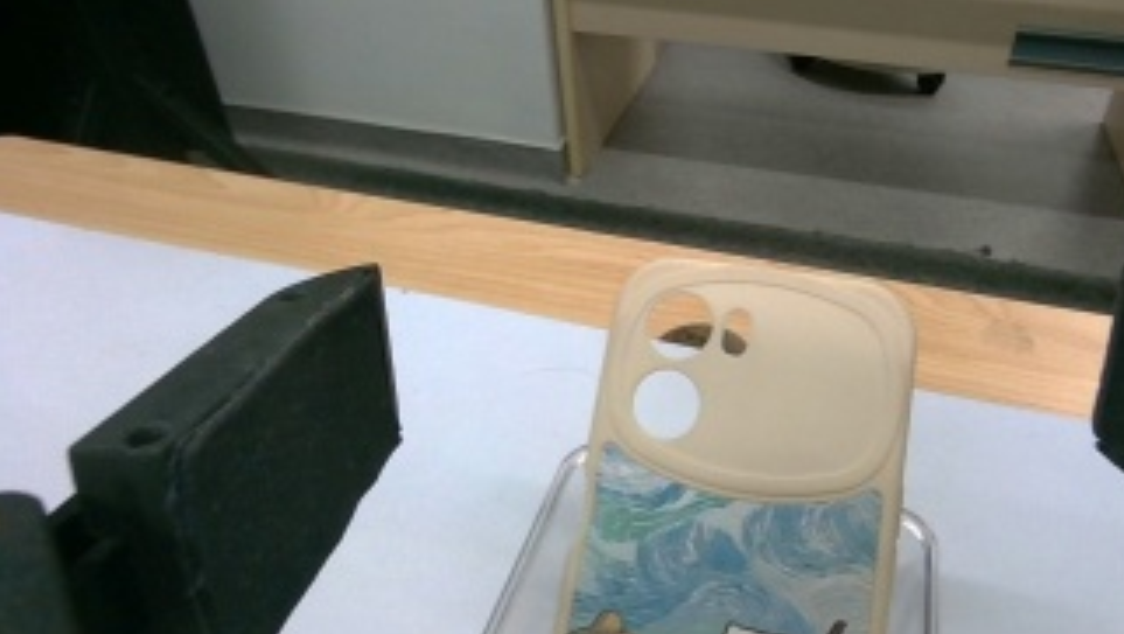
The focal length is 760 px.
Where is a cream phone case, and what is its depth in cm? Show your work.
Position in the image: (733, 558)
Opposite edges: (588, 457), (898, 495)
Size in the image = √((898 − 588)² + (495 − 457)²) = 312 px
True size ≈ 7.9 cm
Distance from the camera = focal length × true size / size in the image = 760 × 7.9 / 312 = 19.2 cm
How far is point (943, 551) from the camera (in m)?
0.264
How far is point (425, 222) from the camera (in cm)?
45.8
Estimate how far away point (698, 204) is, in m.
1.581
